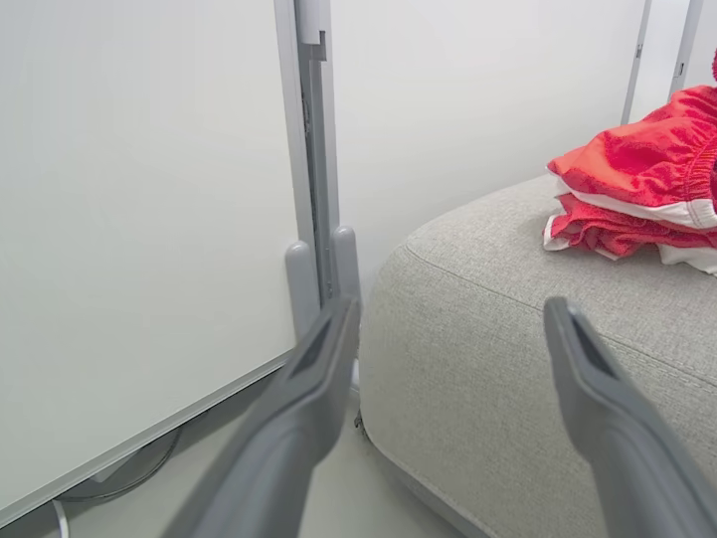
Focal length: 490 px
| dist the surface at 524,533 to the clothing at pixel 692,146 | 0.327 m |
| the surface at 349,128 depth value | 0.699 m |
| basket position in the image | not in this picture |
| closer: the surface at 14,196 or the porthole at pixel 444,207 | no porthole in this image |
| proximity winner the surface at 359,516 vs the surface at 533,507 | the surface at 533,507 |
